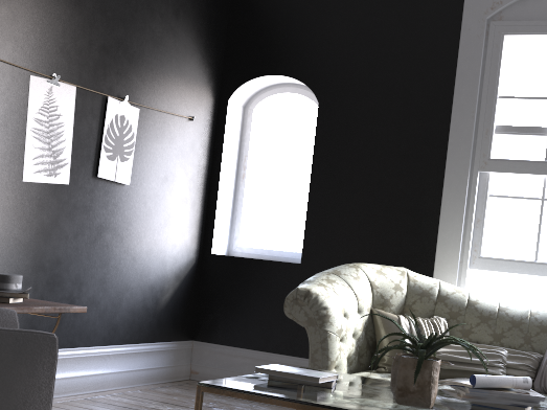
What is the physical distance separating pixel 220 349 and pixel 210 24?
2702mm

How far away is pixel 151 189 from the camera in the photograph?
7109 millimetres

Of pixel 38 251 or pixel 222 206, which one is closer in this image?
pixel 38 251

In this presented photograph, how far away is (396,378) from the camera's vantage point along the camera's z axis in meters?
3.70

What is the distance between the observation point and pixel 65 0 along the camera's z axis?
6.04 metres

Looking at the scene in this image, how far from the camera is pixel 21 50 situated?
5.69 metres

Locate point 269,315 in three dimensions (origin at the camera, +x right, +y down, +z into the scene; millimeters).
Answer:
(-35, 908, 7587)

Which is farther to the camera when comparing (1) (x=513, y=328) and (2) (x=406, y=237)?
(2) (x=406, y=237)

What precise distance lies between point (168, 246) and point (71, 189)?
1362 mm

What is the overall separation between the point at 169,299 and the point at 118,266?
0.82m

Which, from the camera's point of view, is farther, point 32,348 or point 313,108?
point 313,108

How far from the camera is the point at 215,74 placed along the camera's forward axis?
7902 mm

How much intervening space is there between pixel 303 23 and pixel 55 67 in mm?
2456

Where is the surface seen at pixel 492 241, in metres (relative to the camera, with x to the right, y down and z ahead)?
(1.61, 0.27, 6.87)

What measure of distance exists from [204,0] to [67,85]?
193 centimetres

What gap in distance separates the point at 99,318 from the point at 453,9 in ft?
11.6

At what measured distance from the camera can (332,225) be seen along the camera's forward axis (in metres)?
7.44

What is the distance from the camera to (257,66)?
7.86m

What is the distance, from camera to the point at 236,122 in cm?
811

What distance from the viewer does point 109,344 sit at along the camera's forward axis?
22.1 ft

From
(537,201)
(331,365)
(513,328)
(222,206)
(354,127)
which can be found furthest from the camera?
(222,206)

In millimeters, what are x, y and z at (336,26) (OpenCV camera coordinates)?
(502, -1429, 7596)

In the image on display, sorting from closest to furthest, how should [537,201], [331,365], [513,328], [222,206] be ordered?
[331,365] → [513,328] → [537,201] → [222,206]
